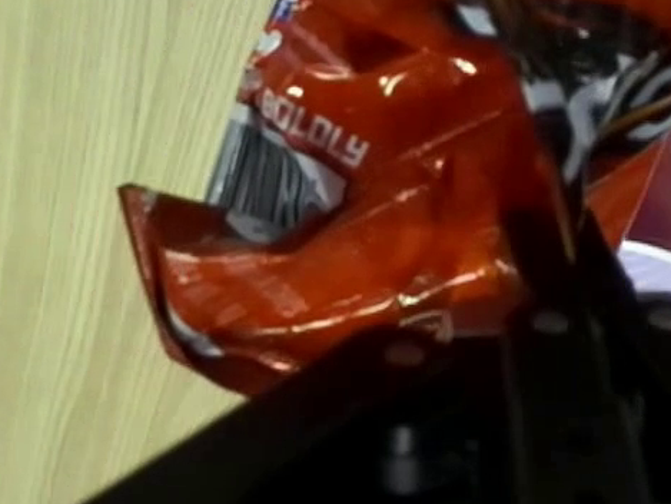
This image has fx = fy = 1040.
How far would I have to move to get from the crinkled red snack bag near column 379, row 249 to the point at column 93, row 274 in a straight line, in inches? around 15.7 in
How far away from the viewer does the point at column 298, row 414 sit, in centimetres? around 11.2 cm
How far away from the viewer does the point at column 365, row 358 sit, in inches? around 4.8 in
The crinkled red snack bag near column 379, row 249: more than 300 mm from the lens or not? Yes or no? no
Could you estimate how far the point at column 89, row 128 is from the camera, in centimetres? around 46.0 cm
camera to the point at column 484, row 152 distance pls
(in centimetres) around 15.0 cm
